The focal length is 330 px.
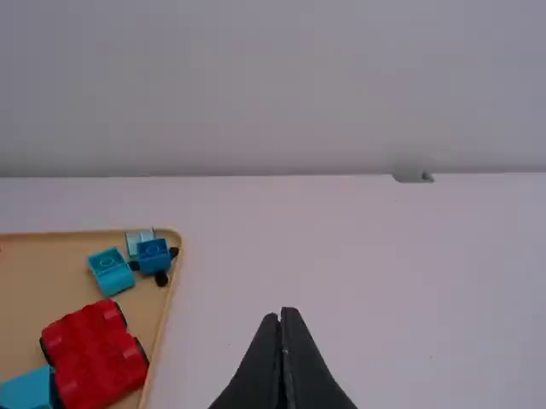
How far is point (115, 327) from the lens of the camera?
279mm

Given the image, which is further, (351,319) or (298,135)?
(298,135)

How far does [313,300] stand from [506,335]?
182 millimetres

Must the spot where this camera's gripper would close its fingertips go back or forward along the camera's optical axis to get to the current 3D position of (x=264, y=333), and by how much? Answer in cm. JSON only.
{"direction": "back", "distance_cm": 1.7}

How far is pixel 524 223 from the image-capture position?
458 millimetres

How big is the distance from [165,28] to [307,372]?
522 mm

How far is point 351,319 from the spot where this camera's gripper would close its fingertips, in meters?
0.248

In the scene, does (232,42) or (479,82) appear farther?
(479,82)

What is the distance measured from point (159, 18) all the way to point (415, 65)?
1.251 ft

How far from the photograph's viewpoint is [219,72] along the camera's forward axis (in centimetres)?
50.2

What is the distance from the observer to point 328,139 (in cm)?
57.0

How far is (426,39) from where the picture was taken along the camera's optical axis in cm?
49.2

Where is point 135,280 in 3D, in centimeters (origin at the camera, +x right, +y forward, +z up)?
(-15.6, 35.6, -7.8)

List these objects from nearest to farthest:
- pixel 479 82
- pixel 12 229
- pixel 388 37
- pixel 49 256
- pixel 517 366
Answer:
1. pixel 517 366
2. pixel 49 256
3. pixel 12 229
4. pixel 388 37
5. pixel 479 82

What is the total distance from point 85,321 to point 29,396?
63 mm

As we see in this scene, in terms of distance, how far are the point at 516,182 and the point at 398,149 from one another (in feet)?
0.663

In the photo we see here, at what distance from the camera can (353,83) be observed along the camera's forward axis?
20.50 inches

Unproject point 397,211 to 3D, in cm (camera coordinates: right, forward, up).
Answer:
(17.0, 48.0, -0.6)

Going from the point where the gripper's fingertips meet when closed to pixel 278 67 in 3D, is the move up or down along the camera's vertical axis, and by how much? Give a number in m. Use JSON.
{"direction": "up", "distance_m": 0.247}

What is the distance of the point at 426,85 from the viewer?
1.733ft

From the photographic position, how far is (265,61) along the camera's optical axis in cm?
49.7

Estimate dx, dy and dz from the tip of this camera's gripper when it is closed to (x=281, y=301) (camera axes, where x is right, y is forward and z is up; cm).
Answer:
(0.1, 24.5, -6.1)

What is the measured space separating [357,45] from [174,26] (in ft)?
0.873

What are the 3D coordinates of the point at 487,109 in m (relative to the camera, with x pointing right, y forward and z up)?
(0.348, 0.555, 0.166)

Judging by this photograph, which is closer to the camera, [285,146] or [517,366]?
[517,366]

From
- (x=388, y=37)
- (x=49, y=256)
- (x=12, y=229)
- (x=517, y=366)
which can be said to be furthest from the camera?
(x=388, y=37)

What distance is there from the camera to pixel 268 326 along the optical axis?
0.081 metres
